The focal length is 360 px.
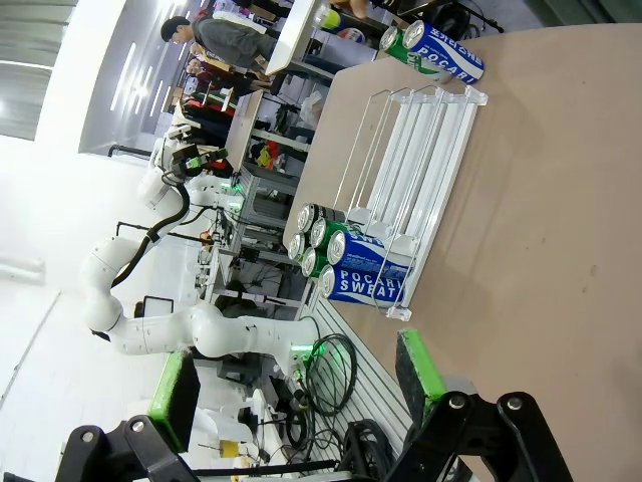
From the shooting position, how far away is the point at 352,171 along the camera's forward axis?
846 mm

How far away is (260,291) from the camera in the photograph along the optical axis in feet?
11.204

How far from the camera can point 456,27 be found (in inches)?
71.30

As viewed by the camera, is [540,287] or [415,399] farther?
[540,287]

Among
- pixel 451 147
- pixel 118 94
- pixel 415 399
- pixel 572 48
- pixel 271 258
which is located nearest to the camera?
pixel 415 399

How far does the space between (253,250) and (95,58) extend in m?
3.339

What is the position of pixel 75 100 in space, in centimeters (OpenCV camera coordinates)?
(-302.7, -182.2, 349.4)

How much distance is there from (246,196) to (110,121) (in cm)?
318.2

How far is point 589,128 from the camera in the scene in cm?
32.8

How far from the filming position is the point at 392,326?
603 millimetres

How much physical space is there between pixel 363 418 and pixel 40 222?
14.558 ft

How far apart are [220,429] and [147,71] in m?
5.534

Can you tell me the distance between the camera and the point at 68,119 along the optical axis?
3.501 m

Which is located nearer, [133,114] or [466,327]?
[466,327]

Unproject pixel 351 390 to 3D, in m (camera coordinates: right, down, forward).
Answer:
(0.079, 0.373, 0.915)

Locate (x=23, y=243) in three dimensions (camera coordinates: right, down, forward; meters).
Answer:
(-3.639, -0.069, 3.381)

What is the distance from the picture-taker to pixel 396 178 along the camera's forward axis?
2.181 ft

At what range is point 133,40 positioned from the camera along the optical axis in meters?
4.058

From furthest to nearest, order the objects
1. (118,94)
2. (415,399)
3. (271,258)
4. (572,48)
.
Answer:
(118,94) > (271,258) > (572,48) > (415,399)

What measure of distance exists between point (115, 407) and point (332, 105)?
2.814m

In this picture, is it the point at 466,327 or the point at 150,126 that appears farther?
the point at 150,126

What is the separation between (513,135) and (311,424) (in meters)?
0.968

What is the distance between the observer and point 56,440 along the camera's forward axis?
6.072 feet
